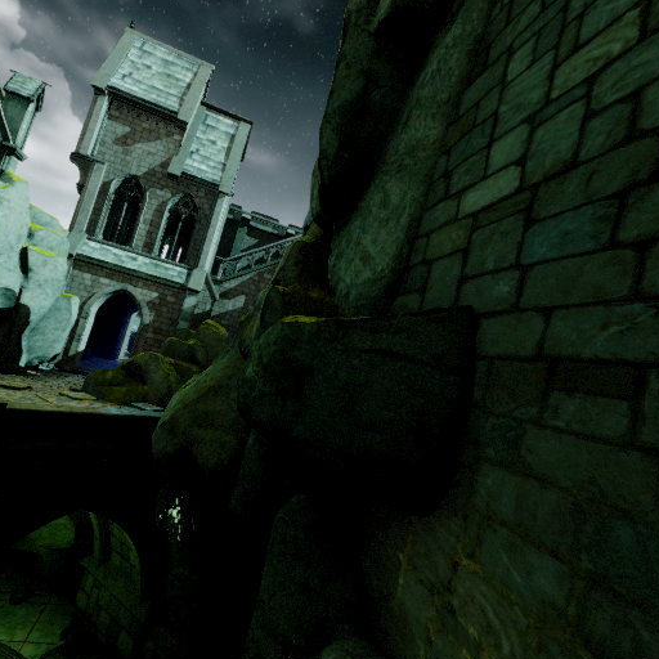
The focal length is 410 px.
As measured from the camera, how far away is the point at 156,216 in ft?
80.3

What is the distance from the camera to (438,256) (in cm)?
544

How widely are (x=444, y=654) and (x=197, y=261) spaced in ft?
79.6

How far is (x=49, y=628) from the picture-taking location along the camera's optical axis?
14224mm

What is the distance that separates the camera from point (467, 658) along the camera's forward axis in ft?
10.8

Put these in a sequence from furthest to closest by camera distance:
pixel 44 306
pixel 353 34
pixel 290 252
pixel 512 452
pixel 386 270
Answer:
pixel 44 306 → pixel 290 252 → pixel 353 34 → pixel 386 270 → pixel 512 452

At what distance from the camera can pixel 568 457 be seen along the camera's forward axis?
2943 millimetres

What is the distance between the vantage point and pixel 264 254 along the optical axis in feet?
88.6

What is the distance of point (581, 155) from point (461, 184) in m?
1.89

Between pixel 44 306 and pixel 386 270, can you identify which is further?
pixel 44 306

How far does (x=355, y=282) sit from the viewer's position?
718cm

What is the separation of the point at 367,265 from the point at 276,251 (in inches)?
936

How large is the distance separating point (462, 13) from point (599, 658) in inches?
306

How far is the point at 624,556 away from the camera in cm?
244

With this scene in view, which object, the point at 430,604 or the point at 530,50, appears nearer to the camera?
the point at 430,604

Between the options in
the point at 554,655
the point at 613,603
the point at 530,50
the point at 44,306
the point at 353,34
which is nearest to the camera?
the point at 613,603

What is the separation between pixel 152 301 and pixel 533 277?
23.3 meters

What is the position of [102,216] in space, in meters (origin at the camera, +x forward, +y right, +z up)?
(23.51, -13.15, 6.54)

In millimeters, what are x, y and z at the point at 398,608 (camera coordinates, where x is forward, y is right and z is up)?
(4262, 700, -2849)

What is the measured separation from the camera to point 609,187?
10.6 feet

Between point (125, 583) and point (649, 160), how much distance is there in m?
17.7

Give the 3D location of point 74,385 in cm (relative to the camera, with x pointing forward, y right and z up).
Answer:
(1874, -1175, -255)

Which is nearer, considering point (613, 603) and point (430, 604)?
point (613, 603)
